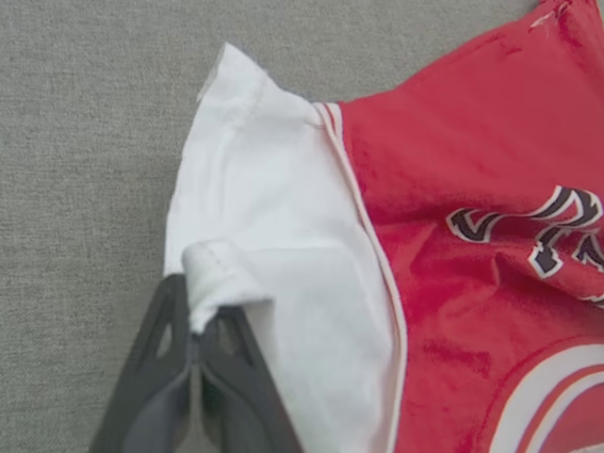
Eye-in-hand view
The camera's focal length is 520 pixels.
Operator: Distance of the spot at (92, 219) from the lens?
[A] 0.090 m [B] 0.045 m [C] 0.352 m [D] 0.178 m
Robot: [D]
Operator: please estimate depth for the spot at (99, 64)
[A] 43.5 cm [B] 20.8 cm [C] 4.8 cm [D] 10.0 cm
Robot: [B]
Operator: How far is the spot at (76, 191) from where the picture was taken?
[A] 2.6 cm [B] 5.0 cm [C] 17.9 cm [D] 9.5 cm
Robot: [C]
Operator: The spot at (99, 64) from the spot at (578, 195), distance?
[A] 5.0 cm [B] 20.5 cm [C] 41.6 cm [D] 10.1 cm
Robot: [B]
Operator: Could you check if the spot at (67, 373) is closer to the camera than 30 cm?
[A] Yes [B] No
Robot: [A]
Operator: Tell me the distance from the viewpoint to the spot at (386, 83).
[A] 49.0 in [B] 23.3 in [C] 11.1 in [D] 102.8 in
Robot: [C]
